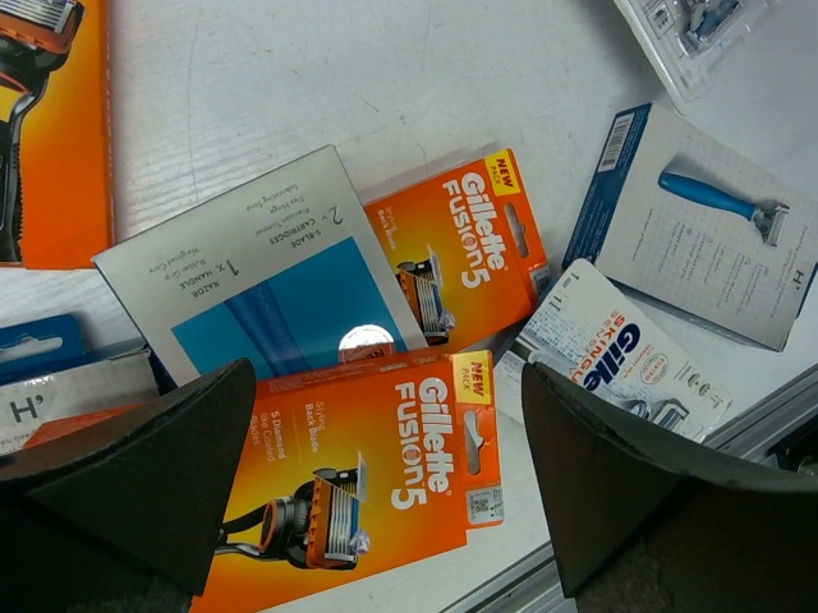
Q1. Does the small orange box at (458, 236) lie on the left-hand or right-hand side of the gripper?
A1. right

Q2. What advance is still needed to bring the fingertips level with the small orange box at (458, 236)? [inches] Just the number.
A2. 5.4

Q3. Say which of the large orange box at (55, 139) and the razor box at (685, 224) is closer to the gripper's fingertips.
A3. large orange box

